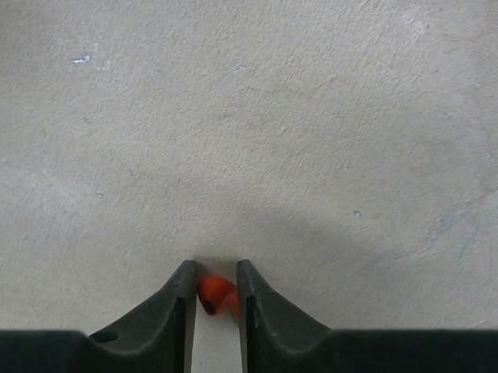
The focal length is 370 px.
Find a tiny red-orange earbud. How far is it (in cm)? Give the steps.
Position in the image: (217, 297)
Endpoints: (218, 276), (218, 314)
Size in the image = 314 - 276 = 38 px
True size: about 1.6 cm
Distance = focal length * true size / size in the image = 370 * 1.6 / 38 = 15.6 cm
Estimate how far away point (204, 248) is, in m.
0.150
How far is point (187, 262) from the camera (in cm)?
13.9
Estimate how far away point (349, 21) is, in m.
0.124
